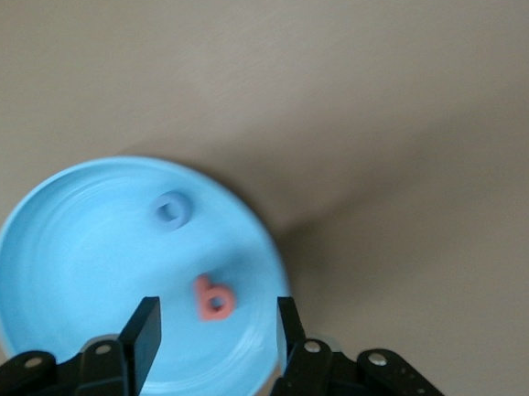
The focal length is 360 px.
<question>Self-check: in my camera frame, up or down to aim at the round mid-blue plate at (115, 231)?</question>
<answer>up</answer>
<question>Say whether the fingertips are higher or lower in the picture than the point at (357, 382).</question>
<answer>higher</answer>
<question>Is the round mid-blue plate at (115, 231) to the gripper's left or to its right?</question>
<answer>left</answer>
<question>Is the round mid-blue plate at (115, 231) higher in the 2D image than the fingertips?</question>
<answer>yes</answer>
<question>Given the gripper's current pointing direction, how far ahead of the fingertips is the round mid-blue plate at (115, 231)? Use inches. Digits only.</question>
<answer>3.2</answer>
